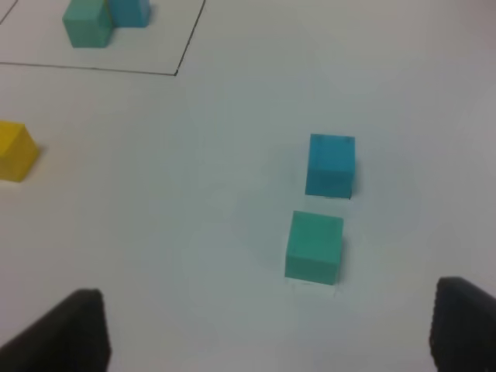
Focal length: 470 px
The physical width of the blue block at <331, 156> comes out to 1.5 in.
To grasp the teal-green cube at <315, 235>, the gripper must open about 1.6 in.
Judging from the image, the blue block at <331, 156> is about 2.1 in long.
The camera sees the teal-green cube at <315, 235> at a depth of 14.3 in.
